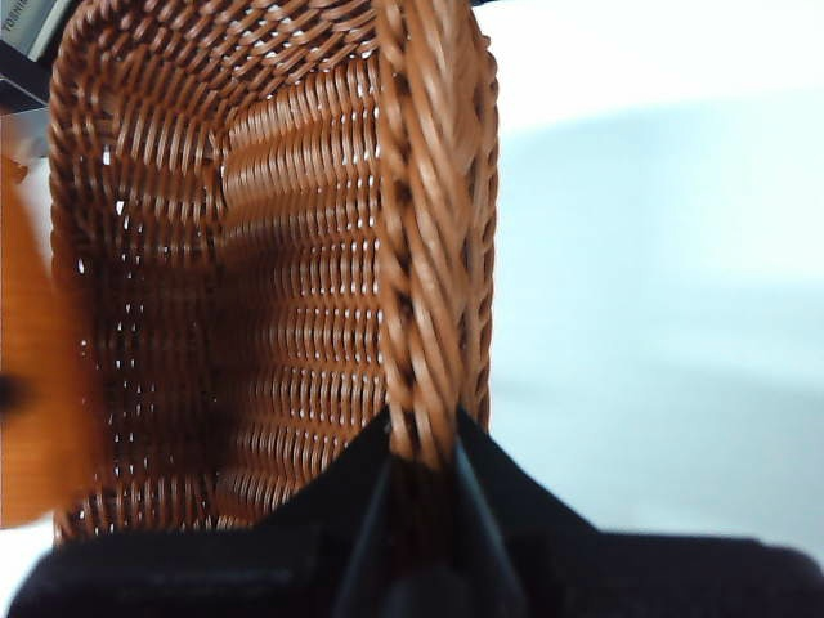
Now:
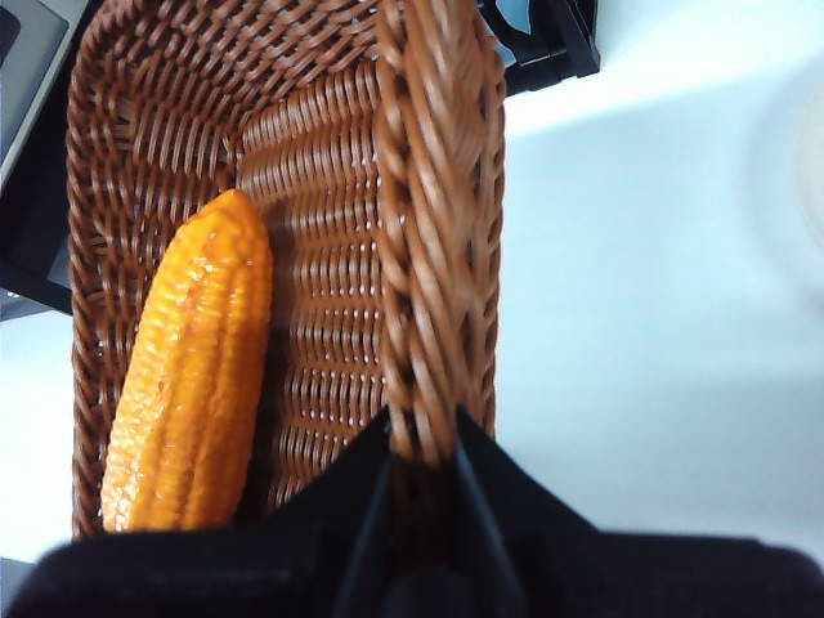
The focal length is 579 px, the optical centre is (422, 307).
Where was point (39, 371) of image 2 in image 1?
hidden
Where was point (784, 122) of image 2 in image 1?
out of view
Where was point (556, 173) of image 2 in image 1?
[734, 62]
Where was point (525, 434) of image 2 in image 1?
[658, 356]
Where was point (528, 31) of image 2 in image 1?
out of view
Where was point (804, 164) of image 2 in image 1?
out of view
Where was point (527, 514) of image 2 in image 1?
on the gripper
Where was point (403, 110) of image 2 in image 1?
moved
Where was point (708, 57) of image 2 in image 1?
out of view
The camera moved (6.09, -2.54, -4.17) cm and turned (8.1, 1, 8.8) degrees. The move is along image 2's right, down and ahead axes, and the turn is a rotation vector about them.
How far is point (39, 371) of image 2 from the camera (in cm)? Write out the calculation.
In image 1: hidden, so can't triangulate
Estimated depth ≈ 72.6 cm
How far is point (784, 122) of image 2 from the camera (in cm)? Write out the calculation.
In image 1: out of view, so can't triangulate
Estimated depth ≈ 32.3 cm
